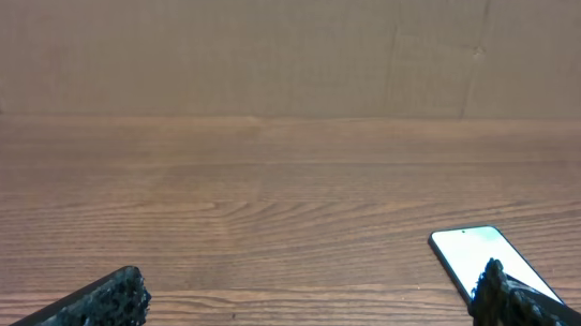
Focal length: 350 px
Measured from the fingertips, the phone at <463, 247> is 11.3 in away.
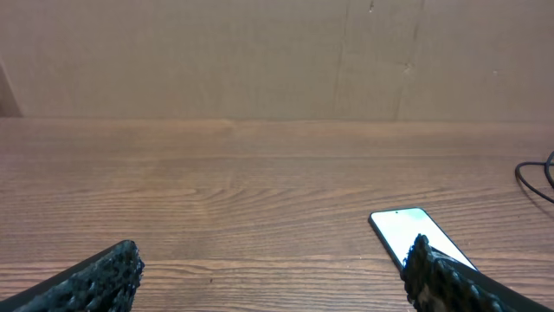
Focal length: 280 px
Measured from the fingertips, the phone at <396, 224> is 11.3 in away.
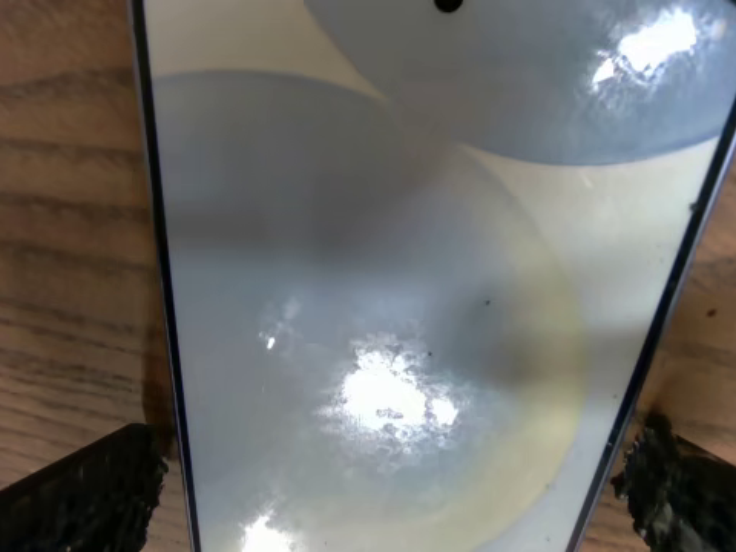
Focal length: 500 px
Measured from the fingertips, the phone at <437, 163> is 2.2 in away.
